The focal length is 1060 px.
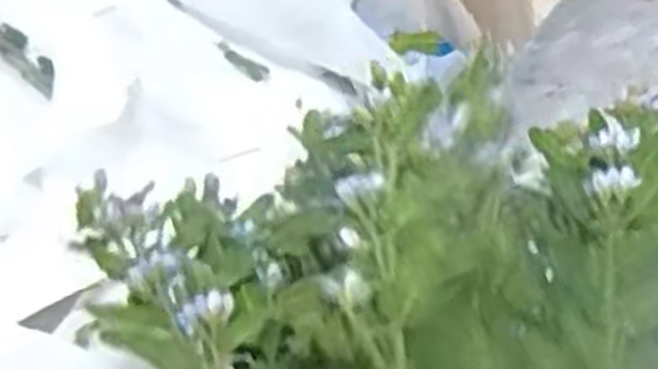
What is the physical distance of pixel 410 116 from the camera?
19.56 inches

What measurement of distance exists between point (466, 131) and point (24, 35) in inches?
24.62

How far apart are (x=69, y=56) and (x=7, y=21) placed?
0.216ft

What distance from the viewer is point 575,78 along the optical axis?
0.636 m

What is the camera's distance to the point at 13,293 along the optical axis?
0.899 m

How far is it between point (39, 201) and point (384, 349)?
1.720ft

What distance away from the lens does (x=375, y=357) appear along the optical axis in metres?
0.479

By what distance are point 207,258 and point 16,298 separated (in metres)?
0.384

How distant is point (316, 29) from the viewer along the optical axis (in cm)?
105.3

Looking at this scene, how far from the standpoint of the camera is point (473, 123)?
1.748 ft

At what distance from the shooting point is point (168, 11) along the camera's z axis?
1.056 meters

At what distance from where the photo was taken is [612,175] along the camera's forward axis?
529 mm

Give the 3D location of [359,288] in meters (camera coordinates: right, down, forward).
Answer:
(0.014, 0.045, 0.472)

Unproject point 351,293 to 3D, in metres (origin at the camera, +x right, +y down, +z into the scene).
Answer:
(0.010, 0.047, 0.472)

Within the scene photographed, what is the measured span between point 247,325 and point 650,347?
19.6 centimetres

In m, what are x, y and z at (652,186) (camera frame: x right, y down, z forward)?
(0.162, 0.002, 0.518)

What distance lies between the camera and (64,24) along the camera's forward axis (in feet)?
3.410
